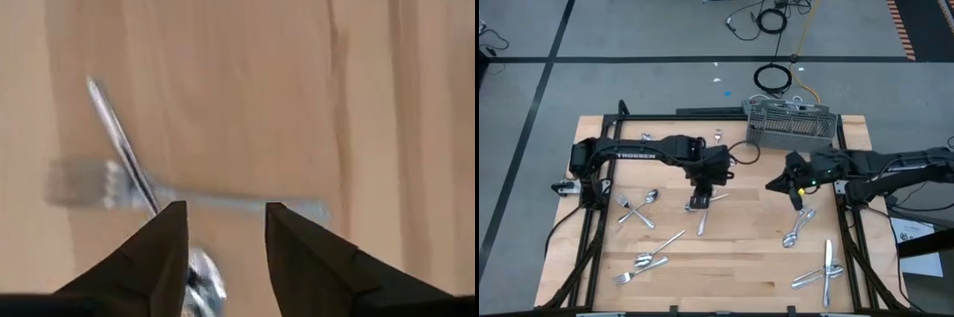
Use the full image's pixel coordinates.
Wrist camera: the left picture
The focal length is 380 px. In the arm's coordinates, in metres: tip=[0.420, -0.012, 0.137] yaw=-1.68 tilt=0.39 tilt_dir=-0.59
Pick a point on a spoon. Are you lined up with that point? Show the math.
Spoon: pixel (131, 163)
Going straight down, the gripper lands at: (174, 184)
Gap right in the picture ~ -0.027 m
Gap up in the picture ~ 0.014 m
Picture right, in the arm's axes = (cos(yaw), sin(yaw)) = (cos(-1.68), sin(-1.68)) = (-0.109, -0.994)
Picture up, in the arm's axes = (-sin(yaw), cos(yaw)) = (0.994, -0.109)
Move = gap right * picture right + gap up * picture up = -0.027 * (-0.109, -0.994) + 0.014 * (0.994, -0.109) = (0.017, 0.025) m
Target = tip + move = (0.420, -0.012) + (0.017, 0.025) = (0.437, 0.013) m
Length of the move = sqrt(0.017**2 + 0.025**2) = 0.030 m
Lined up (within 0.02 m)? 0.030 >= 0.02, so no
